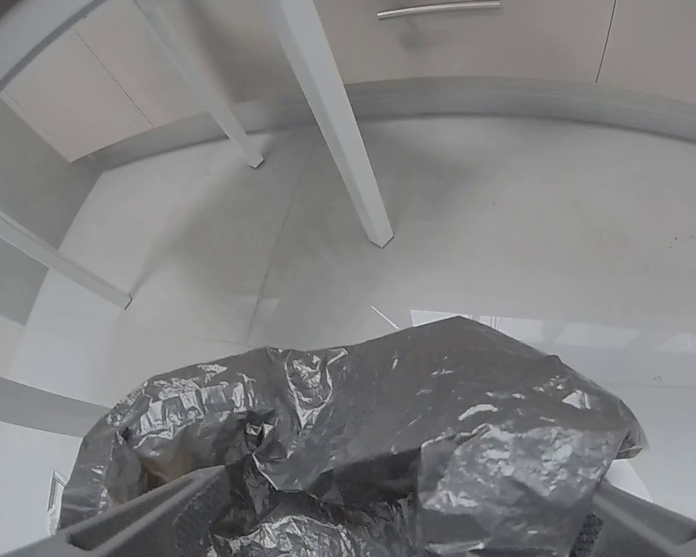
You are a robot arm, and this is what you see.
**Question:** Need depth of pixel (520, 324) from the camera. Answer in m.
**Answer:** It's 0.35 m away.

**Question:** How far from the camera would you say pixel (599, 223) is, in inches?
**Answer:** Roughly 15 in.

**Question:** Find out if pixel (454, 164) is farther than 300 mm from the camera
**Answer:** yes

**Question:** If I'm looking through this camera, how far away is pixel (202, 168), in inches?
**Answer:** It's 27 in away.

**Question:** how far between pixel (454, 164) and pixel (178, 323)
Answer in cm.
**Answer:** Best guess: 51 cm.

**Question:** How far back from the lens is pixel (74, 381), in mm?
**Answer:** 517 mm, roughly.

